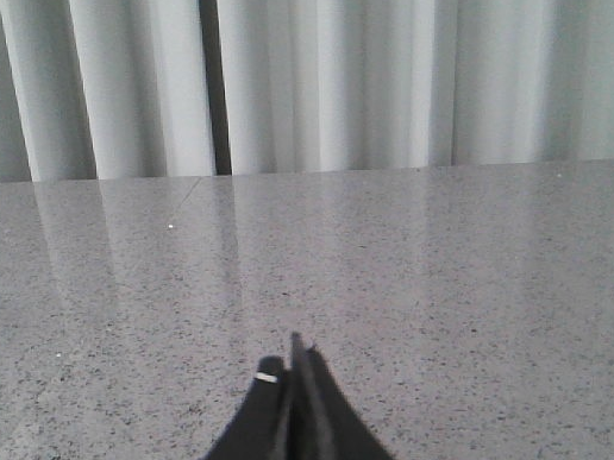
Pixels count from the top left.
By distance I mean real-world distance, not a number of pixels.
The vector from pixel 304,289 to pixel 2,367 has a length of 19.4 centimetres.
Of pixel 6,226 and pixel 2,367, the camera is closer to pixel 2,367.
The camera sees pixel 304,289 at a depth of 41.3 centimetres.
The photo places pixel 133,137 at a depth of 76.0 centimetres.
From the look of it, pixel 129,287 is 42.9 centimetres from the camera.
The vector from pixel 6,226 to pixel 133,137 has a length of 22.7 centimetres.
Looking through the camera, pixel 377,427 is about 26.9 centimetres away.
